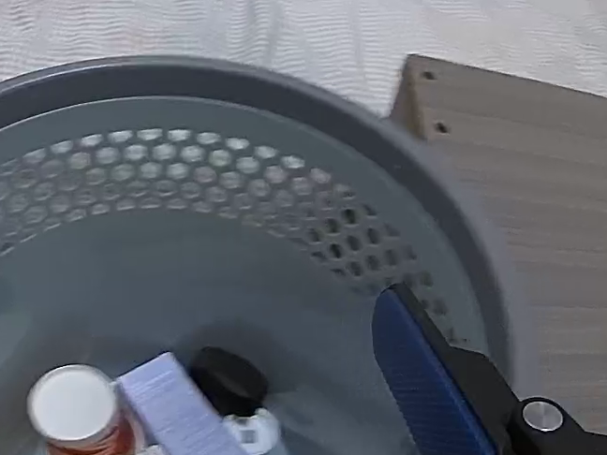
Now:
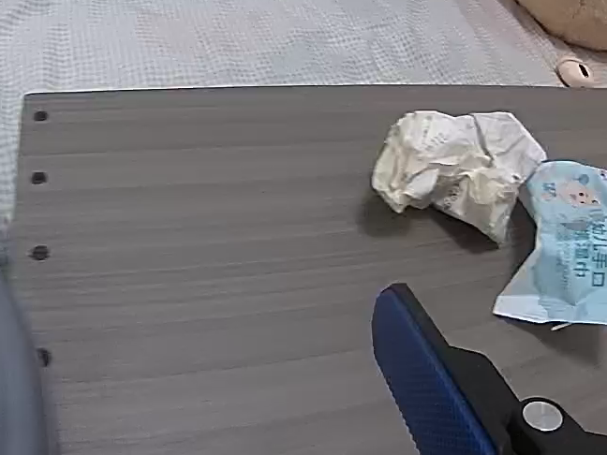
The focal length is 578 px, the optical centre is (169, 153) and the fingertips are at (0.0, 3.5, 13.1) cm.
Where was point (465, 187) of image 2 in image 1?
out of view
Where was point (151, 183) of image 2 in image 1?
[527, 151]
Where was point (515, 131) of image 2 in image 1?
out of view
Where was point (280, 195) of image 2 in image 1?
out of view
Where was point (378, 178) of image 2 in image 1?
out of view
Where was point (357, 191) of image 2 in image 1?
out of view
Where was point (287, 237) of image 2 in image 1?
out of view
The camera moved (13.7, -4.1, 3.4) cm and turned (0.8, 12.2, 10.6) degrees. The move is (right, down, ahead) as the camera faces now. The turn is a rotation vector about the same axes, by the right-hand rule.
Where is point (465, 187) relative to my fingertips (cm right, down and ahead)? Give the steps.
Match in image 1: out of view, so can't triangulate
Estimated depth ≈ 24.3 cm
Right of the camera ≈ 13.7 cm
Down from the camera ≈ 1.6 cm
Offset = (right, down, depth) - fingertips = (13.7, 1.6, 24.3) - (0.0, 3.5, 13.1) = (13.7, -1.9, 11.2) cm
Is that point where the fingertips would close? no
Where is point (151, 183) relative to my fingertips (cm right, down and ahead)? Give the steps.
Match in image 1: (527, 151)
Lens distortion: too large to triangulate
Estimated depth ≈ 26.8 cm
Right of the camera = (x - centre x) * depth / focal length = (151 - 169) * 26.8 / 578 = -0.8 cm
Down from the camera = (y - centre y) * depth / focal length = (183 - 153) * 26.8 / 578 = 1.4 cm
Offset = (right, down, depth) - fingertips = (-0.8, 1.4, 26.8) - (0.0, 3.5, 13.1) = (-0.8, -2.1, 13.7) cm
Is that point where the fingertips would close? no
